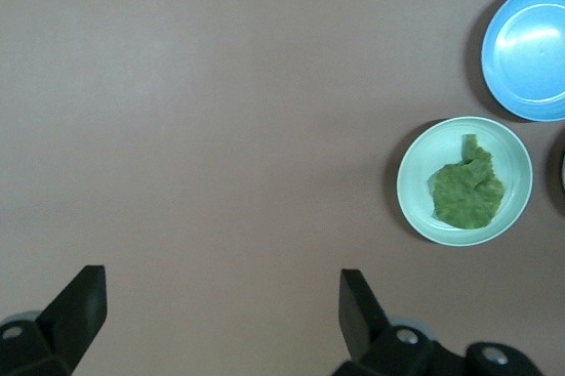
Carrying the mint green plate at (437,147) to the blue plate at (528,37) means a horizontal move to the right in the frame.
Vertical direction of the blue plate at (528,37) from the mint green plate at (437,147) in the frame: up
